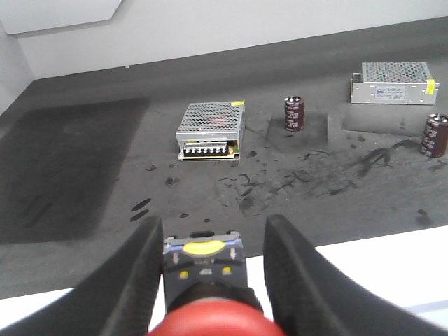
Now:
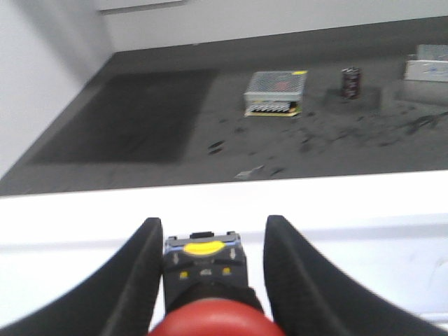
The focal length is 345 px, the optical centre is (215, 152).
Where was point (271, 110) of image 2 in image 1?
[207, 152]
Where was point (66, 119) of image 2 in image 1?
out of view
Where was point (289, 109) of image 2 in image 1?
[227, 150]
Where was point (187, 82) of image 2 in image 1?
[113, 116]
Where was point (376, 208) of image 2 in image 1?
hidden
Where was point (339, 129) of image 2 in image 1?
[285, 173]
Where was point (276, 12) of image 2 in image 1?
[212, 28]
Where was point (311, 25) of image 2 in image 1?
[250, 41]
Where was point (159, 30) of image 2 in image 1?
[82, 53]
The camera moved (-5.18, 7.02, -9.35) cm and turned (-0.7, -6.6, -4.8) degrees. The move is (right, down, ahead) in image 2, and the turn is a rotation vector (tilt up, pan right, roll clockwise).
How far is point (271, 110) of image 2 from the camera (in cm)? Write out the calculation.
Match in image 1: (207, 152)
Lens distortion: small
Without the rotation = (207, 152) rotated by (0.7, 6.6, 4.8) degrees = (247, 149)
Shift in y = 149 - 110 = 39 px
Pixels from centre = 149 - 152 = -3 px
Depth = (focal length * move down - pixels from centre * move ahead) / shift = (345 * 7.02 - (-3) * (-9.35)) / 39 = (2421.9 - 28.05) / 39 = 2393.85 / 39 = 61.4 cm
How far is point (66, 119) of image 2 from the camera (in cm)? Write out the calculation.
Match in image 1: out of view, so can't triangulate
Depth ≈ 72.4 cm
